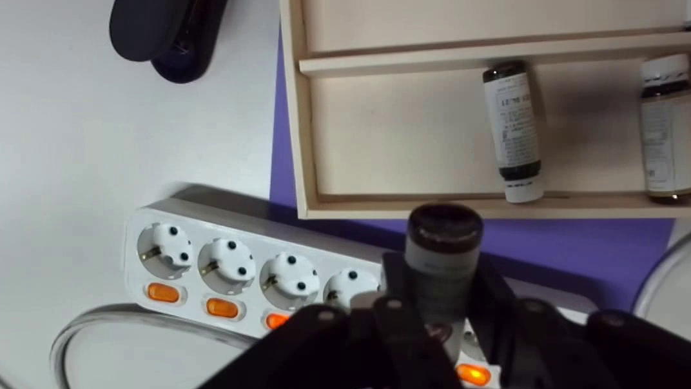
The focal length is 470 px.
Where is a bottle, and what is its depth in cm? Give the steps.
Location: (667, 109)
Endpoints: (664, 57), (671, 204)
Span in pixels = √((671 − 664)² + (204 − 57)²) = 147 px
Physical span ≈ 8.1 cm
Distance = focal length × physical span ÷ span in pixels = 470 × 8.1 ÷ 147 = 25.9 cm
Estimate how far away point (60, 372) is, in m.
0.389
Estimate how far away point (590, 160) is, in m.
0.288
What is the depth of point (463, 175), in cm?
30.1
